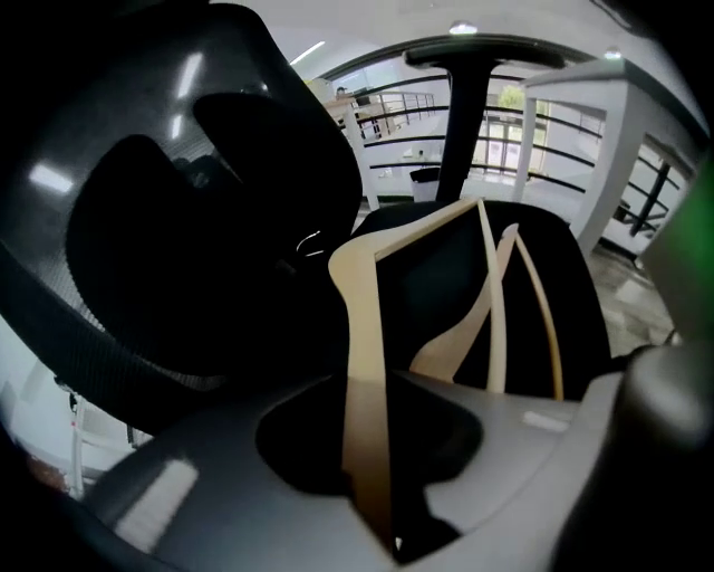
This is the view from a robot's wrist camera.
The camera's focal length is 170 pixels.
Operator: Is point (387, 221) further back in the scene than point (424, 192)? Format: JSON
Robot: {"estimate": false}
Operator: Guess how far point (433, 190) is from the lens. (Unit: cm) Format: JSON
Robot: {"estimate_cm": 76.5}
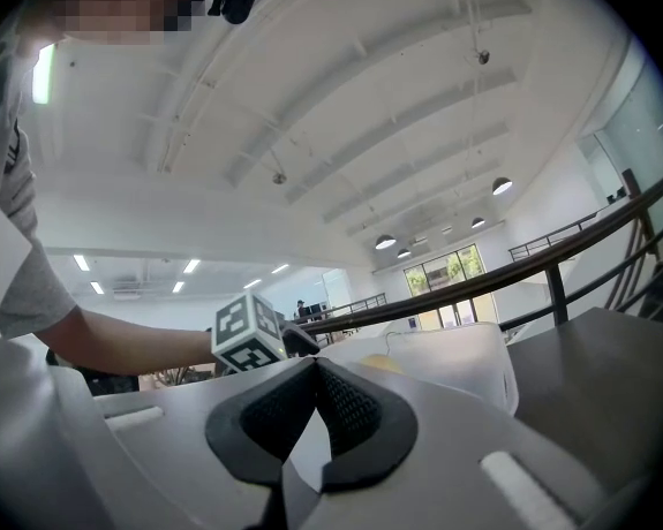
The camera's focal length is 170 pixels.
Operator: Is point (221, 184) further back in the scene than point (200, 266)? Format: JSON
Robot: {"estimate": false}
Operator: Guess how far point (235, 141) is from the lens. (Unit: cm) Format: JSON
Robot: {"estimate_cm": 214.8}
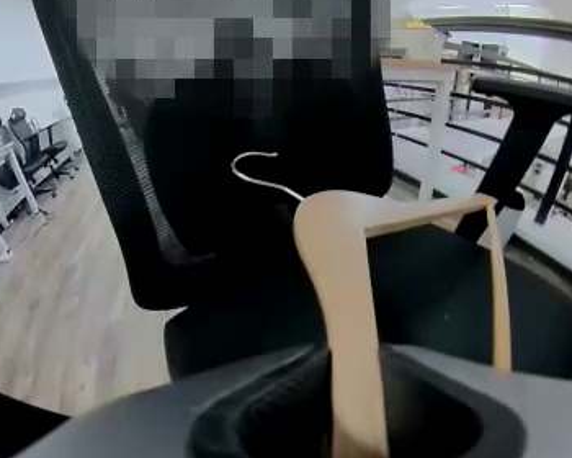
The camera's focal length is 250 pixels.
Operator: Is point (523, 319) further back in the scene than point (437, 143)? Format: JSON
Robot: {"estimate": false}
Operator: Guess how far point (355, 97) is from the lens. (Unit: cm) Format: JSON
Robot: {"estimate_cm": 36.8}
